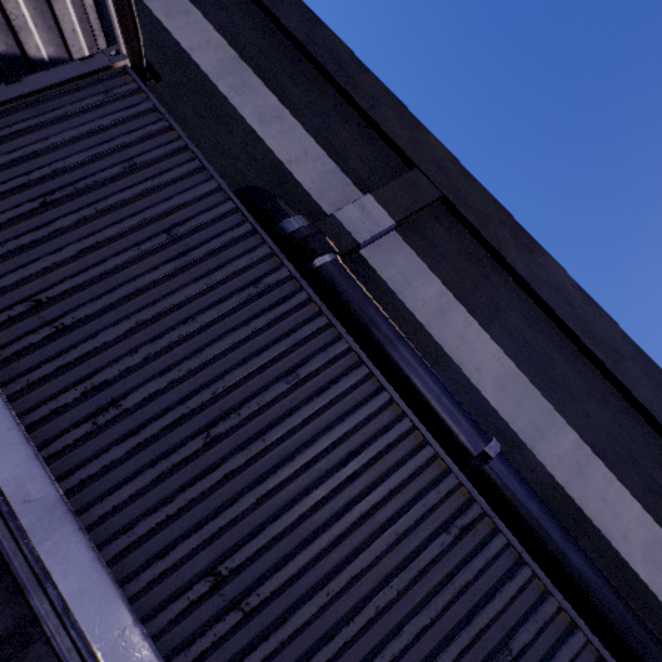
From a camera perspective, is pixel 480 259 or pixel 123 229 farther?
pixel 480 259

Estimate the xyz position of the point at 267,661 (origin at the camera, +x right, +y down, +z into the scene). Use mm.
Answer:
(-408, 2164, 3032)

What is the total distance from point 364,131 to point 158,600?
10908mm

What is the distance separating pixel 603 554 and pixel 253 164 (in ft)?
34.3

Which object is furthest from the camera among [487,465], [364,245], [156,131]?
[364,245]

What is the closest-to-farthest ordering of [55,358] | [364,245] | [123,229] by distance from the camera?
1. [55,358]
2. [123,229]
3. [364,245]

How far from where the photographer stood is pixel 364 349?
772 cm

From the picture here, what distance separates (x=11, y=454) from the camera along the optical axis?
324 centimetres

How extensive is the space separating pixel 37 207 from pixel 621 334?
1040cm

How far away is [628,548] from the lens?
828cm

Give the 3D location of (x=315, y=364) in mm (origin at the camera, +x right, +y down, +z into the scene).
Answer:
(-120, 280, 3905)

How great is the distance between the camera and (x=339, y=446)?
368cm

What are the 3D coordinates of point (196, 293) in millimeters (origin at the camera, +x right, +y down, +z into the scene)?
(-1115, -310, 4038)

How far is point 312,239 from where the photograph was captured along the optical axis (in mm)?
8243

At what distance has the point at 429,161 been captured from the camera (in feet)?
36.5

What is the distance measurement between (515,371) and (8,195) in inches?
338

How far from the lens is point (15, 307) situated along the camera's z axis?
149 inches

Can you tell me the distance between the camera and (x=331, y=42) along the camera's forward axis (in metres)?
12.3

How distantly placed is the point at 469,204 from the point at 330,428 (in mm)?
8540

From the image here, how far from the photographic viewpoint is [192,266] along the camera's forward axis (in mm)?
4157

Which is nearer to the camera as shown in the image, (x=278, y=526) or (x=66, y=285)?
(x=278, y=526)

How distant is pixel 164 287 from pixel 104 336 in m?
0.61

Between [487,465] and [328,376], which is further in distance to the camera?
[487,465]
